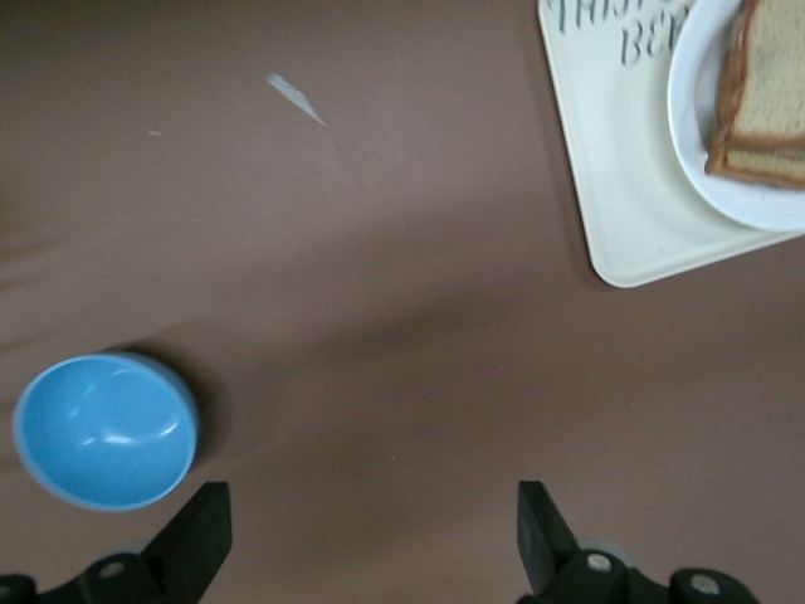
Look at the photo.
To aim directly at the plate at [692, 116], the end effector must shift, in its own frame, up.
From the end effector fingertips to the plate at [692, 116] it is 0.41 m.
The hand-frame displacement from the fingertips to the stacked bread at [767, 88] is 0.27 m right, 0.20 m up and 0.21 m forward.
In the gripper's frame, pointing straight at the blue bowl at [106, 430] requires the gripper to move down.
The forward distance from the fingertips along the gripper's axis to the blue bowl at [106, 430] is 0.25 m.
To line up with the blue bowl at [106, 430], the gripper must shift left.
